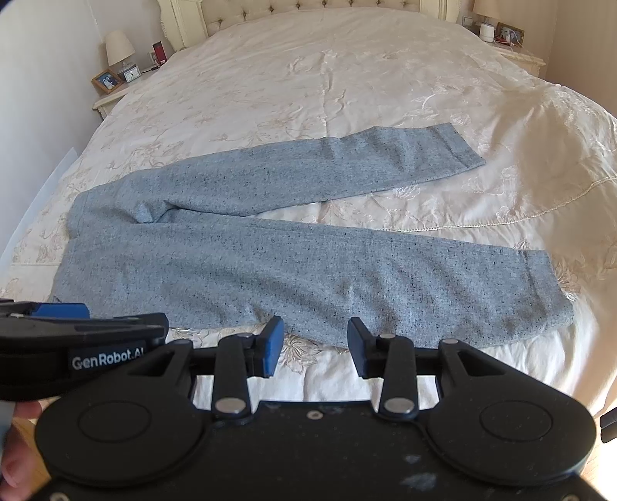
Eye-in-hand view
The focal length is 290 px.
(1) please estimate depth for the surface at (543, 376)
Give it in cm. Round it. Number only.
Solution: 26
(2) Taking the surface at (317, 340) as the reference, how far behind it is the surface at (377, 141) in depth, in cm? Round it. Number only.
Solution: 20
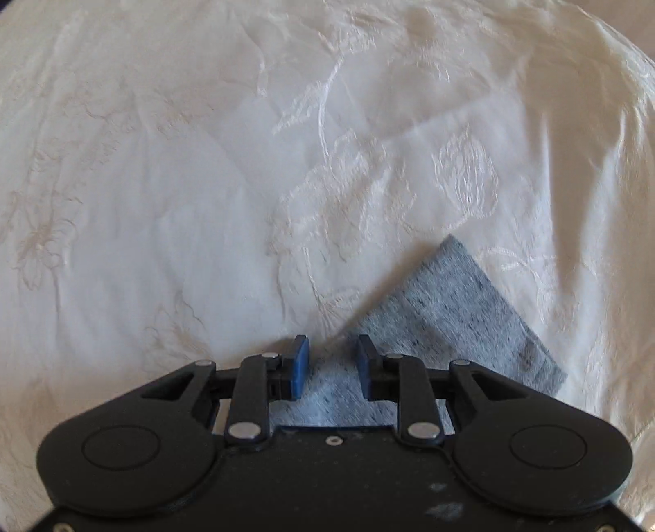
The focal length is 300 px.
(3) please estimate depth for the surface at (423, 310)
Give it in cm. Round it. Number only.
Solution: 14
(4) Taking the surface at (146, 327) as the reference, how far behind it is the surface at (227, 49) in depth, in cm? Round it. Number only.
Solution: 4
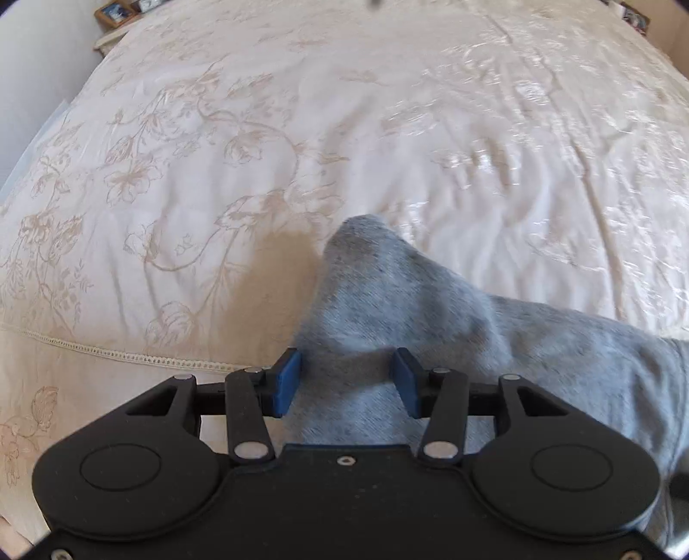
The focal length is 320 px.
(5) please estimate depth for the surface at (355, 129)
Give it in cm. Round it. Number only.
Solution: 27
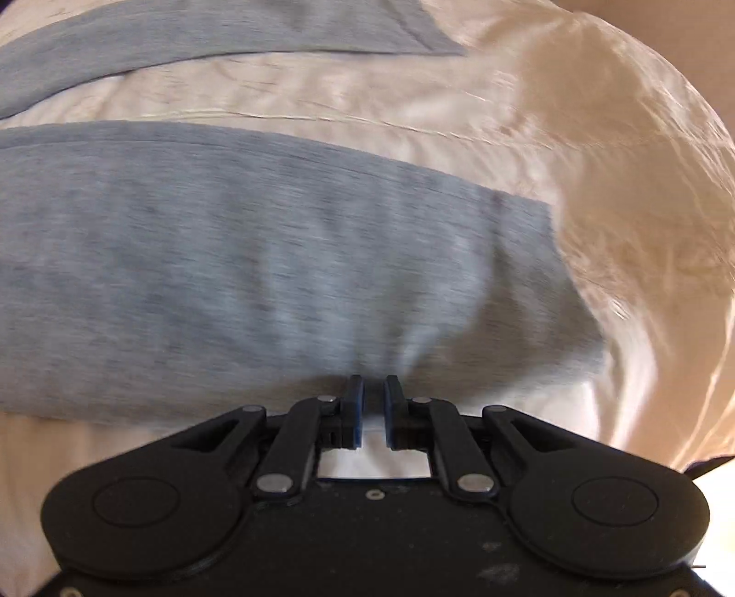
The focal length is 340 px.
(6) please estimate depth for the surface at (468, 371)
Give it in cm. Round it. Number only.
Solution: 15
